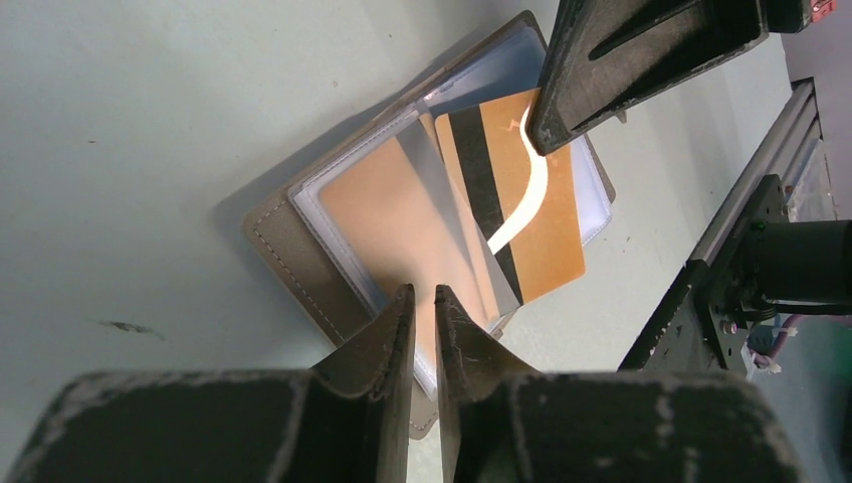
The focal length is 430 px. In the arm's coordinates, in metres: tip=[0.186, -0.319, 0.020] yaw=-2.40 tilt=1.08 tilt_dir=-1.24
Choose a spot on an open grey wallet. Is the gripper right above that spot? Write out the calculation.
Open grey wallet: pixel (292, 257)
Spot straight below the gripper: (400, 292)
Error right in the image ~ -0.043 m
Error up in the image ~ 0.012 m
Image right, in the arm's axes = (cos(yaw), sin(yaw)) = (cos(-2.40), sin(-2.40)) = (-0.737, -0.675)
Image up, in the arm's axes = (-sin(yaw), cos(yaw)) = (0.675, -0.737)
Move = error right * image right + error up * image up = -0.043 * (-0.737, -0.675) + 0.012 * (0.675, -0.737) = (0.040, 0.020) m
Target = tip + move = (0.186, -0.319) + (0.040, 0.020) = (0.226, -0.299) m
Distance to move = sqrt(0.040**2 + 0.020**2) = 0.045 m
Lined up (within 0.02 m)? 0.045 >= 0.02, so no
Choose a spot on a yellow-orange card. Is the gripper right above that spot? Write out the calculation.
Yellow-orange card: pixel (544, 231)
Spot straight below the gripper: (400, 292)
Error right in the image ~ 0.058 m
Error up in the image ~ 0.024 m
Image right, in the arm's axes = (cos(yaw), sin(yaw)) = (cos(-2.40), sin(-2.40)) = (-0.737, -0.675)
Image up, in the arm's axes = (-sin(yaw), cos(yaw)) = (0.675, -0.737)
Move = error right * image right + error up * image up = 0.058 * (-0.737, -0.675) + 0.024 * (0.675, -0.737) = (-0.027, -0.057) m
Target = tip + move = (0.186, -0.319) + (-0.027, -0.057) = (0.159, -0.376) m
Distance to move = sqrt((-0.027)**2 + (-0.057)**2) = 0.063 m
Lined up (within 0.02 m)? 0.063 >= 0.02, so no
